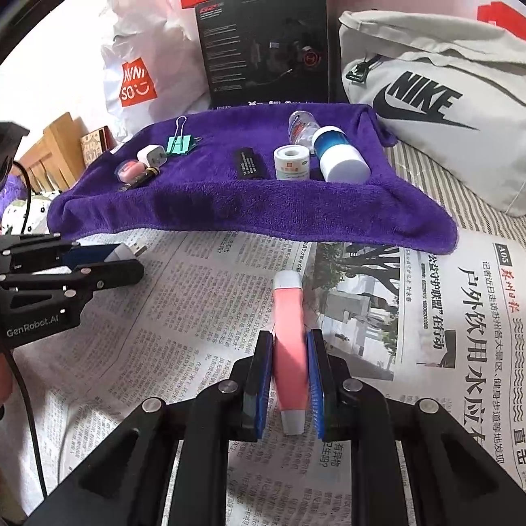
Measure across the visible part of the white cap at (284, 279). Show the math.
Physical span ≈ 1.5 cm
Opposite edges: (273, 280), (301, 279)
Apparent span = √((301 - 273)² + (280 - 279)²) = 28 px
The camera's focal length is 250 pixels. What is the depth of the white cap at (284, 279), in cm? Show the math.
Depth = focal length · physical span / apparent span = 250 · 1.5 / 28 = 13.4 cm
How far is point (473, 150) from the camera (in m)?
0.171
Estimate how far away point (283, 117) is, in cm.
27.7
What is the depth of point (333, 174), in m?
0.170
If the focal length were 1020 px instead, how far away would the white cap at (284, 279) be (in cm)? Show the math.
Depth = focal length · physical span / apparent span = 1020 · 1.5 / 28 = 54.6 cm
